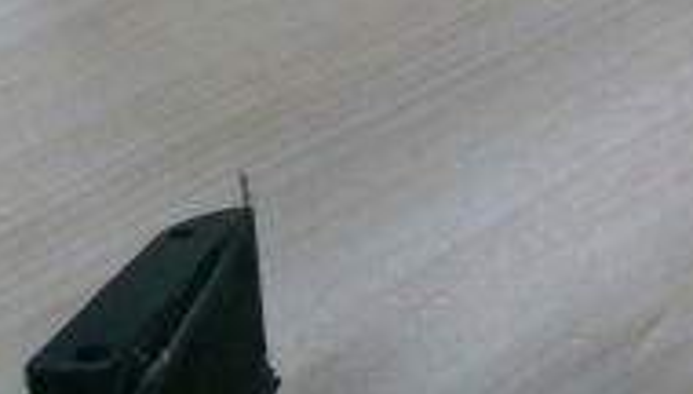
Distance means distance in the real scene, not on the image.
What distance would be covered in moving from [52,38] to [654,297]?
11.9cm

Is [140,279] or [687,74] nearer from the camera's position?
[140,279]

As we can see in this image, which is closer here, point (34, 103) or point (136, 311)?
point (136, 311)

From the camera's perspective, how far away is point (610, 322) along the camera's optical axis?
0.397 feet

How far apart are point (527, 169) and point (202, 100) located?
0.196ft

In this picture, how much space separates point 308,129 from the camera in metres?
0.143

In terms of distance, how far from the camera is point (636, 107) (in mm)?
139

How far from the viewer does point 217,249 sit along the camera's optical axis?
85 mm

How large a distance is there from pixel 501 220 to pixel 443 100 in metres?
0.026

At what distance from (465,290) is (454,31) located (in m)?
0.053

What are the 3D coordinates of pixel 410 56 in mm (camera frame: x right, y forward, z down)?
(12, 149, -26)

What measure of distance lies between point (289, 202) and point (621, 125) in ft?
0.199

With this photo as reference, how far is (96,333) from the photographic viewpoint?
0.071 meters

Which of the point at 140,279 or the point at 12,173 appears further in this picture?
the point at 12,173

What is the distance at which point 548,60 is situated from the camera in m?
0.146

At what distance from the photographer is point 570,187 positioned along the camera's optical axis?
0.133m

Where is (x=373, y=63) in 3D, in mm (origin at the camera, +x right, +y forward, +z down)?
(6, 149, -25)

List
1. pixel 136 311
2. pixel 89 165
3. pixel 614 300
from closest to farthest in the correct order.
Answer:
pixel 136 311
pixel 614 300
pixel 89 165

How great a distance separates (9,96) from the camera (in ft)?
0.497

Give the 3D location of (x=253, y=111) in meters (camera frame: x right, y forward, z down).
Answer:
(-0.016, 0.146, -0.015)

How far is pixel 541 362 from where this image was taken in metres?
0.119

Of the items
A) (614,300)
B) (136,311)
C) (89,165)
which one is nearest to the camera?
(136,311)
